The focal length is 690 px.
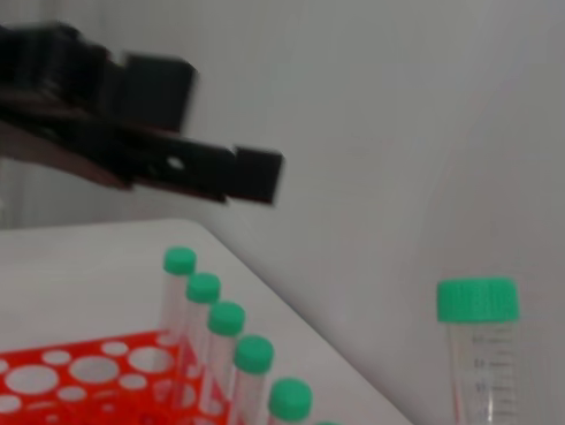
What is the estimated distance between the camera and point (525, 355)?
0.429m

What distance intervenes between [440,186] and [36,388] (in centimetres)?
29.1

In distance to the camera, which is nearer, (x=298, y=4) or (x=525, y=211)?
(x=525, y=211)

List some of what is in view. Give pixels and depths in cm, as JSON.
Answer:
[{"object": "rack", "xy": [44, 378], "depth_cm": 46.0}]

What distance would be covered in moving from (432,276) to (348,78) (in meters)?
0.166

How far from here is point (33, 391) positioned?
44.6 centimetres

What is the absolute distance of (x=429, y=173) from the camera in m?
0.477

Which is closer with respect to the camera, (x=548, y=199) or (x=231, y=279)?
(x=548, y=199)

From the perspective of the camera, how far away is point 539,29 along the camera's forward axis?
1.308 feet

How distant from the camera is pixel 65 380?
1.359 feet

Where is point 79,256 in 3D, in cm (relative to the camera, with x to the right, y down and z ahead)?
(-17.6, 3.8, 62.0)

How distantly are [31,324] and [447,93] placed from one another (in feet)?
1.100

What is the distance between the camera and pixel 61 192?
3.495 feet

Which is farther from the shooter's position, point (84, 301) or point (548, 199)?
point (84, 301)

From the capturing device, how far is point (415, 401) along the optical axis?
508 mm

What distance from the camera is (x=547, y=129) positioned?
401 millimetres

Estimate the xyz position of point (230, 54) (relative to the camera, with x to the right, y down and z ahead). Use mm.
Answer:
(-49, -151, 665)

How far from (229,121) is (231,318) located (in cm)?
33.7
